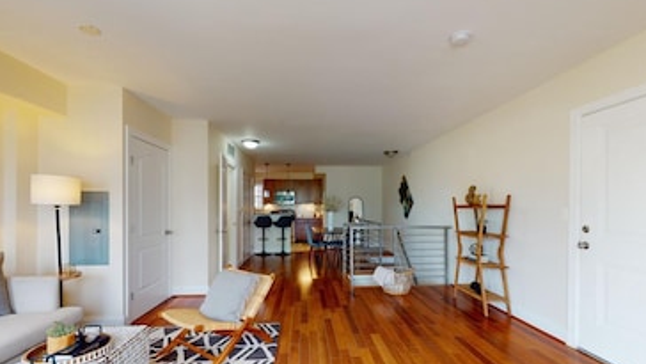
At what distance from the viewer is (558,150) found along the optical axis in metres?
3.41

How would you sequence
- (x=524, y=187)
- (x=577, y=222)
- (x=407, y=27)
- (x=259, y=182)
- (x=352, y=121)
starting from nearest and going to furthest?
(x=407, y=27) < (x=577, y=222) < (x=524, y=187) < (x=352, y=121) < (x=259, y=182)

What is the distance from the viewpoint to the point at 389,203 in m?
9.91

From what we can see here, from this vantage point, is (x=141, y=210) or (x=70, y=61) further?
(x=141, y=210)

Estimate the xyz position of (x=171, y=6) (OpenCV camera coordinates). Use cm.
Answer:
(-91, -104, 229)

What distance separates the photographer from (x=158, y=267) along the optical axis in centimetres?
460

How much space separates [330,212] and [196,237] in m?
5.03

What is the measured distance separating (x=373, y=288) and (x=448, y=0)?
4.18 meters

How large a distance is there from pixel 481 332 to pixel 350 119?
305 centimetres

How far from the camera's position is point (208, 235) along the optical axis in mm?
5079

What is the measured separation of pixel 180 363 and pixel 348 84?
2872 mm

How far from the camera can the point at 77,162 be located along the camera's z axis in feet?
12.4

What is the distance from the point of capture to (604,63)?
2.91 m

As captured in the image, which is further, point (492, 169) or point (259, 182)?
point (259, 182)

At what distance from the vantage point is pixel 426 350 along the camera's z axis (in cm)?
302

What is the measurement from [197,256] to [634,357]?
4.72 metres

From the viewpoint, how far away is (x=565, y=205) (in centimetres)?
328

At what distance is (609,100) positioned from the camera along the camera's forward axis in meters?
2.84

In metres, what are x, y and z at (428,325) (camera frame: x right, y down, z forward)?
(1.11, 1.52, 3.68)

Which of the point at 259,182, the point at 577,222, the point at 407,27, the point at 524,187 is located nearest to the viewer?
the point at 407,27

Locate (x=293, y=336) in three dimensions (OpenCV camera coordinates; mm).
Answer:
(-275, 1489, 3360)

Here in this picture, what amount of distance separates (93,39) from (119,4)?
0.66 m
